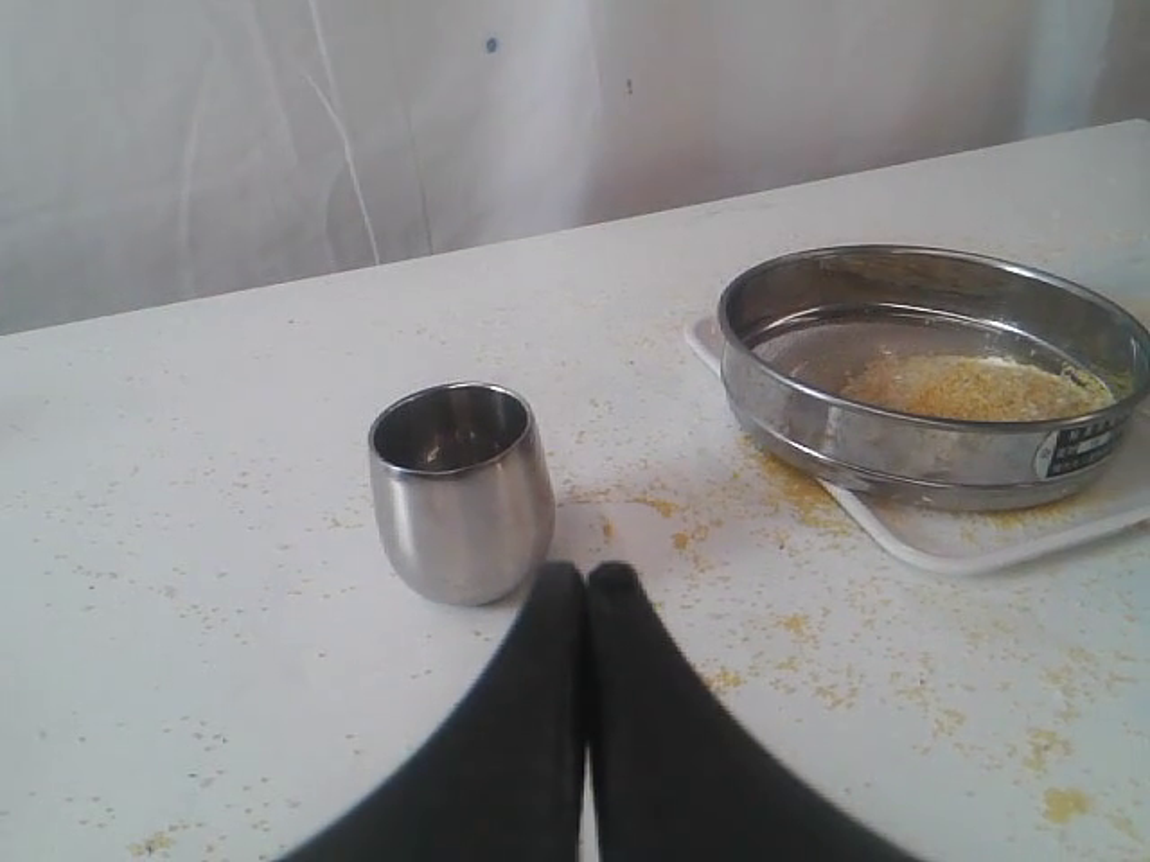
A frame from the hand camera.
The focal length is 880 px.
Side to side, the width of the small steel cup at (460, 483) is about 70 millimeters.
